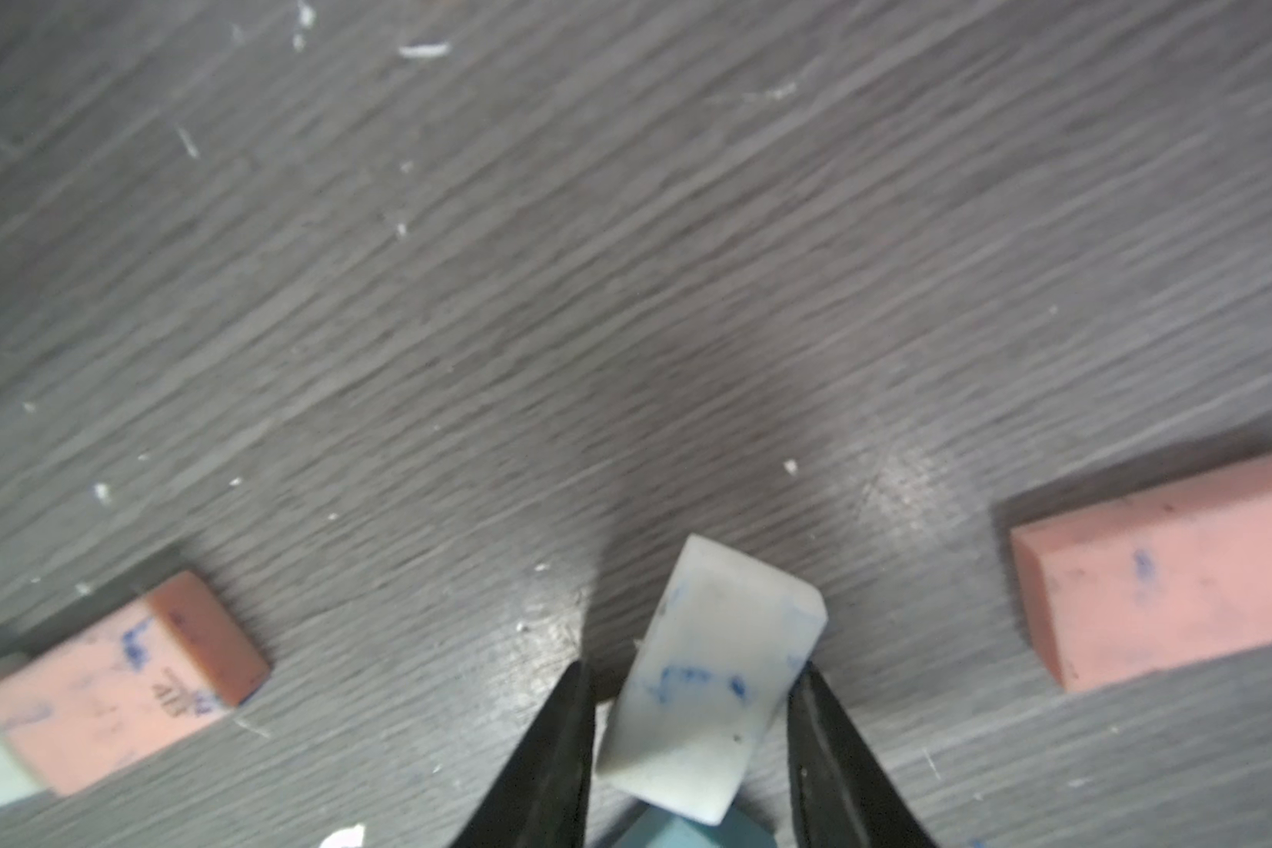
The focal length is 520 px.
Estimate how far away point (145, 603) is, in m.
0.089
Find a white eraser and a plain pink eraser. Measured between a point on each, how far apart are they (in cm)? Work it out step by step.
White eraser: pixel (738, 622), depth ≈ 8.8 cm
Plain pink eraser: pixel (1215, 564), depth ≈ 7.4 cm
Gap across the image ≈ 6.9 cm
Depth gap = 8.8 − 7.4 = 1.4 cm
Distance = √(gap across the image² + depth gap²) = √(6.9² + 1.4²) = 7.0 cm
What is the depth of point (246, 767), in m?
0.106
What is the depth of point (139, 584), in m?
0.098
